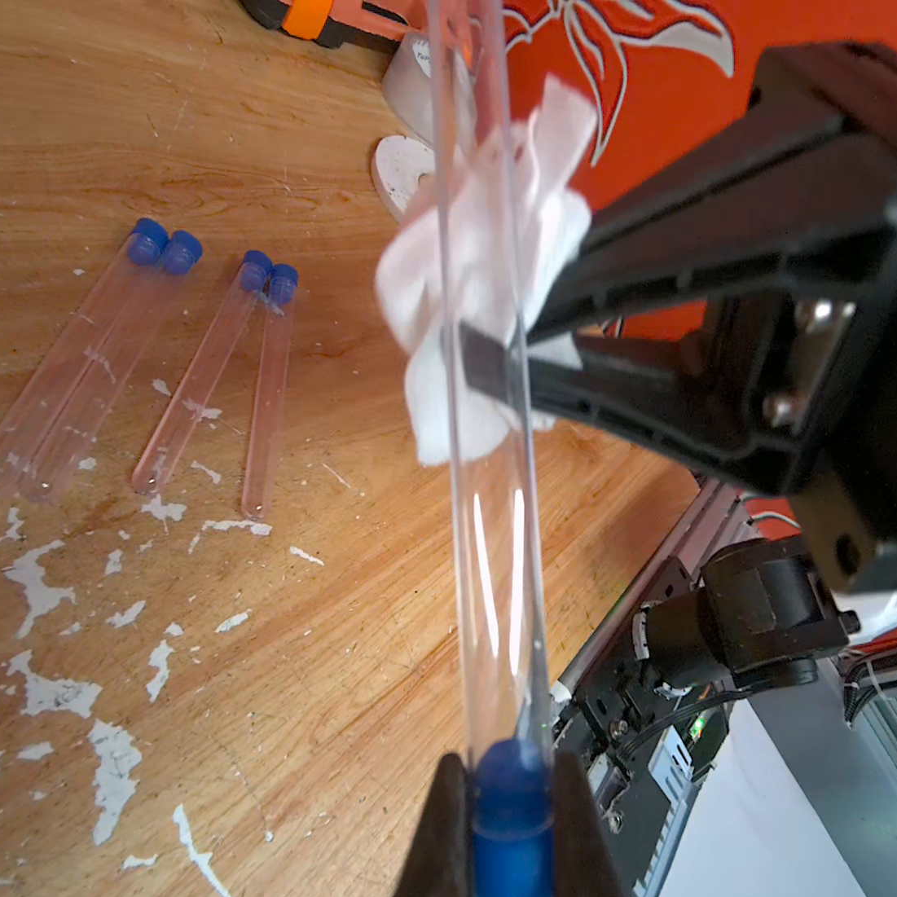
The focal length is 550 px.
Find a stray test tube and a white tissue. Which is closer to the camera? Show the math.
Stray test tube: pixel (41, 480), depth ~ 22.5 cm
White tissue: pixel (547, 144), depth ~ 10.6 cm
Depths: 10.6 < 22.5
Closer to the camera: white tissue
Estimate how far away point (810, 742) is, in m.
0.56
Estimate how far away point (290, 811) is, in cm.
23.6
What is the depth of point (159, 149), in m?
0.33
